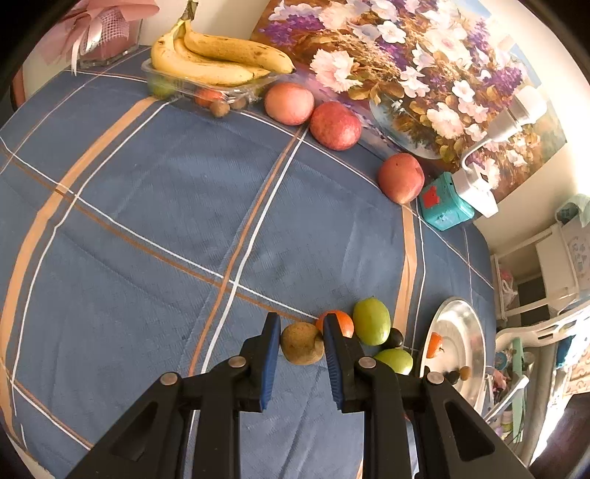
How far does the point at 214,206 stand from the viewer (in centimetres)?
21.1

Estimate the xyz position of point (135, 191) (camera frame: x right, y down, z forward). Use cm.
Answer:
(-16.5, -6.8, 17.9)

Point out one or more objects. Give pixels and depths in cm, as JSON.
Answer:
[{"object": "small brown kiwi-like fruit", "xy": [301, 343], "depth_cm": 11.1}]

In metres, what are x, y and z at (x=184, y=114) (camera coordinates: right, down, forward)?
(-0.153, -0.195, 0.231)

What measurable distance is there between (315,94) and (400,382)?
396 mm

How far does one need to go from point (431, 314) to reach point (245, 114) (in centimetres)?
40.3

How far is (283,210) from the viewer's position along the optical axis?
24.2 cm

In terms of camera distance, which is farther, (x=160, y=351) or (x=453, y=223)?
(x=453, y=223)

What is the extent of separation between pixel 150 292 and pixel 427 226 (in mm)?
424

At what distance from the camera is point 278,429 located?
0.539ft

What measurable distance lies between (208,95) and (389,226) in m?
0.302

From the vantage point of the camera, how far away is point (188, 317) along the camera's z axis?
17.0 centimetres

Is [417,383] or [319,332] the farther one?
[319,332]

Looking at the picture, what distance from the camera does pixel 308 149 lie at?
0.292 meters

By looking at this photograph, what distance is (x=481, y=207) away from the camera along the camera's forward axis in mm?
306

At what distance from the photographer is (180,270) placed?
0.179m

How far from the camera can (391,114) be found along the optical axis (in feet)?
0.988

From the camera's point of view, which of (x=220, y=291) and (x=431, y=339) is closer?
(x=220, y=291)
